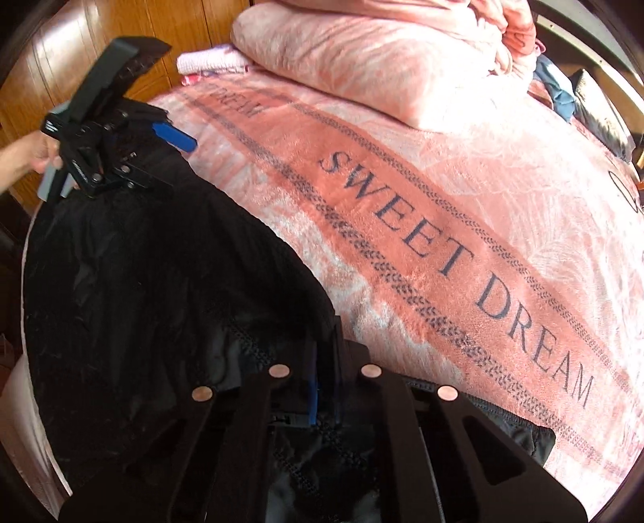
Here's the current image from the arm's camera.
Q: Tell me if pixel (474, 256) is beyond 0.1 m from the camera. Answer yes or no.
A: Yes.
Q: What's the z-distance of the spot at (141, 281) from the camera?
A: Its depth is about 0.176 m.
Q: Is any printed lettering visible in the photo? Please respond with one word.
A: Yes
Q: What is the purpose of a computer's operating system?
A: An operating system manages a computer's hardware and allows other programs to run.
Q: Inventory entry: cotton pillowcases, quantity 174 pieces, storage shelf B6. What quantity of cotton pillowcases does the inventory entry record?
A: 174 pieces
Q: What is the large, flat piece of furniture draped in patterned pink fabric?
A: A bed
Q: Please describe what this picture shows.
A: A black piece of fabric is held up by black grippers in front of a bed covered with pink bedding, with part of a person's hand visible at the left.
